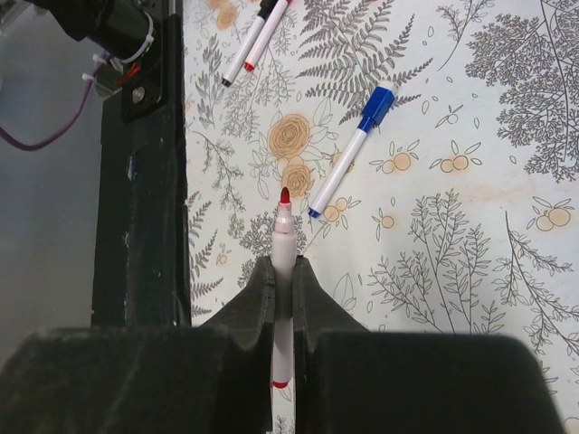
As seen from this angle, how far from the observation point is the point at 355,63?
0.914 ft

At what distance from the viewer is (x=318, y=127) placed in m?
0.282

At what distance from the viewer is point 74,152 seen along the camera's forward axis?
0.465 m

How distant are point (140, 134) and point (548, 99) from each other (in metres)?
0.376

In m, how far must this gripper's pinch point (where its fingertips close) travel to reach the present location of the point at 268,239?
0.133

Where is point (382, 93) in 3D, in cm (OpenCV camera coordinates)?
(6.5, -8.9, 24.9)

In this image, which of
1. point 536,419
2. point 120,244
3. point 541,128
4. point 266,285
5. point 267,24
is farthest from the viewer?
point 120,244

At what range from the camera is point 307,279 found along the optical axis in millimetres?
114

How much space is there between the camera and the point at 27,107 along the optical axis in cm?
57.3

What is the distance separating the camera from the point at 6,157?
56.9 centimetres

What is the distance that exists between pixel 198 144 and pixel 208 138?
0.013m

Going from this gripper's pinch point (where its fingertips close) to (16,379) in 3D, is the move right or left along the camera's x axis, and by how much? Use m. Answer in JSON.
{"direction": "left", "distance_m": 0.023}

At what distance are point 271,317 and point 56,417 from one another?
59 mm

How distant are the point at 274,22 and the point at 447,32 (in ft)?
0.515

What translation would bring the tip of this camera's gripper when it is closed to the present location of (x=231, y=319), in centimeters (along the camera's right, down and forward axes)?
(-1.2, 0.4, -6.6)

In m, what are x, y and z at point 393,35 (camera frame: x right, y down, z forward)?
(0.078, -0.141, 0.268)

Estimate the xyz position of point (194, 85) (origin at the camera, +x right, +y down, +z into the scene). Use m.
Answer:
(-0.101, -0.142, 0.371)

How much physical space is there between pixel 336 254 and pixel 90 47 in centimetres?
50.1

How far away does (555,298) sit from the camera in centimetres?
18.4

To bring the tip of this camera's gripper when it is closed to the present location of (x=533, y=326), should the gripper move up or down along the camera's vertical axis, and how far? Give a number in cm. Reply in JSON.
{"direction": "down", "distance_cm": 3.7}

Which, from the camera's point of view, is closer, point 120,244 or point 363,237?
point 363,237

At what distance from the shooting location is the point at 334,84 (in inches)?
11.18

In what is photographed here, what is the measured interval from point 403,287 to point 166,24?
404mm

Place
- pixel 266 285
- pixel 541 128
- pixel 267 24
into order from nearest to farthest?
pixel 266 285 < pixel 541 128 < pixel 267 24

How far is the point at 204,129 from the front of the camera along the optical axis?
13.68 inches

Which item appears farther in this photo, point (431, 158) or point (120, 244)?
point (120, 244)

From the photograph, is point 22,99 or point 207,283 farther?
point 22,99
